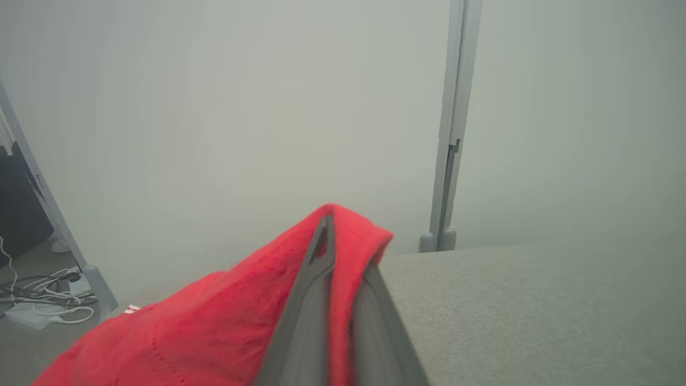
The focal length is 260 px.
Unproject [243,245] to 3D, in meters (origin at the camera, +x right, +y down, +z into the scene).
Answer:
(-0.281, 0.113, 0.725)

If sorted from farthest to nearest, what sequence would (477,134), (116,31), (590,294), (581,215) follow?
(581,215) → (477,134) → (116,31) → (590,294)

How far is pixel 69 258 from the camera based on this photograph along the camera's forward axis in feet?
3.871

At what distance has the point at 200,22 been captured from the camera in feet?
1.665

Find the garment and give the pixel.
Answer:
[214,321]

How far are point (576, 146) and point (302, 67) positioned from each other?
2.452ft

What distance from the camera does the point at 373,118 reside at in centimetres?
62.1

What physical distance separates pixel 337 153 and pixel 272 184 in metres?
0.183

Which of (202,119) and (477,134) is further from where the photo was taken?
(477,134)

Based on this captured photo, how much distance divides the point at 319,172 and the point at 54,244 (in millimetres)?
1539

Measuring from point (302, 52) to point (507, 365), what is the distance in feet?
2.038

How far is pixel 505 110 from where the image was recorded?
647 millimetres

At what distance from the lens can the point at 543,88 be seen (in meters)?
0.628

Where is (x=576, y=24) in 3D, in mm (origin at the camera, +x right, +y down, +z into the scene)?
(533, -415, 571)

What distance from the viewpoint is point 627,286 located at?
35.1 cm

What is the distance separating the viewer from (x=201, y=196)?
2.156 ft

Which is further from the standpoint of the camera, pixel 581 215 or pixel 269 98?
pixel 581 215

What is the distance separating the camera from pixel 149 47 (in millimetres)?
514
